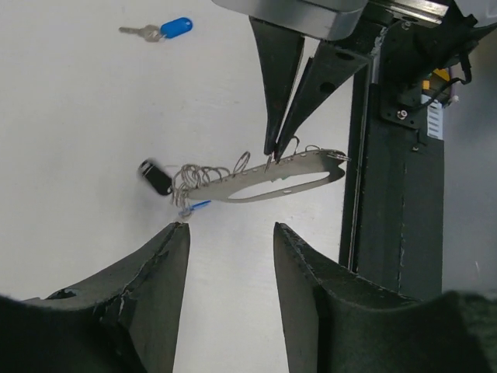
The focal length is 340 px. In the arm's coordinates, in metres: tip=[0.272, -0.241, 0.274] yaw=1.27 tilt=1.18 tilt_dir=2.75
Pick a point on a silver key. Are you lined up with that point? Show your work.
Silver key: at (147, 33)
Going straight down, the gripper lands at: (185, 267)
Error right in the picture ≈ -0.066 m
Error up in the picture ≈ 0.306 m
Picture right, in the arm's axes = (cos(yaw), sin(yaw)) = (cos(1.27), sin(1.27)) = (0.296, 0.955)
Picture up, in the arm's axes = (-sin(yaw), cos(yaw)) = (-0.955, 0.296)
Move = error right × picture right + error up × picture up = -0.066 × (0.296, 0.955) + 0.306 × (-0.955, 0.296) = (-0.312, 0.028) m
Target = tip + move = (0.272, -0.241) + (-0.312, 0.028) = (-0.040, -0.213) m
Length of the move = √((-0.312)² + 0.028²) = 0.313 m
Lined up (within 0.02 m)? 0.313 ≥ 0.02, so no
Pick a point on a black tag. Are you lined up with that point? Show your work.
Black tag: at (152, 174)
Going straight down, the gripper lands at: (185, 267)
Error right in the picture ≈ -0.044 m
Error up in the picture ≈ 0.107 m
Picture right, in the arm's axes = (cos(yaw), sin(yaw)) = (cos(1.27), sin(1.27)) = (0.296, 0.955)
Picture up, in the arm's axes = (-sin(yaw), cos(yaw)) = (-0.955, 0.296)
Move = error right × picture right + error up × picture up = -0.044 × (0.296, 0.955) + 0.107 × (-0.955, 0.296) = (-0.115, -0.010) m
Target = tip + move = (0.272, -0.241) + (-0.115, -0.010) = (0.157, -0.251) m
Length of the move = √((-0.115)² + (-0.010)²) = 0.115 m
Lined up (within 0.02 m)? 0.115 ≥ 0.02, so no
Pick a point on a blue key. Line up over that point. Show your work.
Blue key: at (177, 26)
Going straight down, the gripper lands at: (185, 267)
Error right in the picture ≈ -0.027 m
Error up in the picture ≈ 0.318 m
Picture right, in the arm's axes = (cos(yaw), sin(yaw)) = (cos(1.27), sin(1.27)) = (0.296, 0.955)
Picture up, in the arm's axes = (-sin(yaw), cos(yaw)) = (-0.955, 0.296)
Move = error right × picture right + error up × picture up = -0.027 × (0.296, 0.955) + 0.318 × (-0.955, 0.296) = (-0.312, 0.068) m
Target = tip + move = (0.272, -0.241) + (-0.312, 0.068) = (-0.040, -0.173) m
Length of the move = √((-0.312)² + 0.068²) = 0.319 m
Lined up before the move (within 0.02 m)? 0.319 ≥ 0.02, so no
